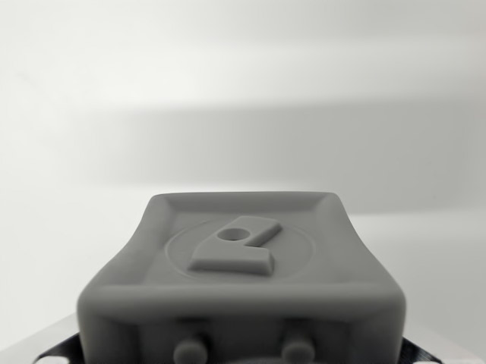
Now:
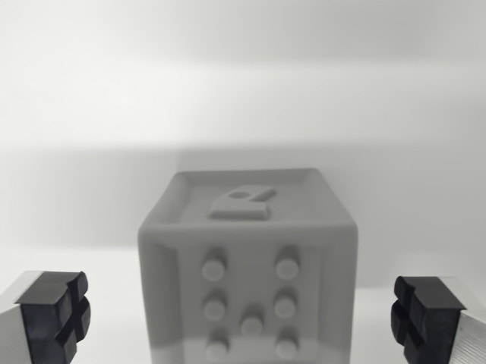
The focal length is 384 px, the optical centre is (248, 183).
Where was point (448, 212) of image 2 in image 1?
[362, 175]
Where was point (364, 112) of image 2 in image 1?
[300, 107]
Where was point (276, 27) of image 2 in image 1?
[237, 51]
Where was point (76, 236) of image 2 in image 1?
[105, 197]
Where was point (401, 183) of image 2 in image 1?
[328, 155]
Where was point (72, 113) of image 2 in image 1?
[102, 111]
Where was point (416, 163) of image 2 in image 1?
[338, 141]
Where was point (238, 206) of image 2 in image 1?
moved
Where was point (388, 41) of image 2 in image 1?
[312, 59]
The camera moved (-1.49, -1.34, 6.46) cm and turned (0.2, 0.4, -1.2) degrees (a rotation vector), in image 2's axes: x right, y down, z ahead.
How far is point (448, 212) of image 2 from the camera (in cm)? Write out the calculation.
Match in image 1: (362, 175)
Lens distortion: small
Corrected for the turn = (362, 175) rotated by (-0.2, -0.4, 1.2) degrees = (359, 179)
Shift in x = 359 - 448 = -89 px
Pixels from centre = 359 - 248 = 111 px
Depth = (focal length * move right - pixels from centre * move ahead) / shift = (384 * (-1.49) - 111 * 6.46) / (-89) = (-572.16 - 717.06) / (-89) = -1289.22 / (-89) = 14.5 cm
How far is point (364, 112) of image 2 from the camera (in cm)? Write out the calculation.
Match in image 1: (300, 107)
Lens distortion: small
Corrected for the turn = (300, 107) rotated by (-0.2, -0.4, 1.2) degrees = (299, 110)
Shift in x = 299 - 364 = -65 px
Pixels from centre = 299 - 248 = 51 px
Depth = (focal length * move right - pixels from centre * move ahead) / shift = (384 * (-1.49) - 51 * 6.46) / (-65) = (-572.16 - 329.46) / (-65) = -901.62 / (-65) = 13.9 cm
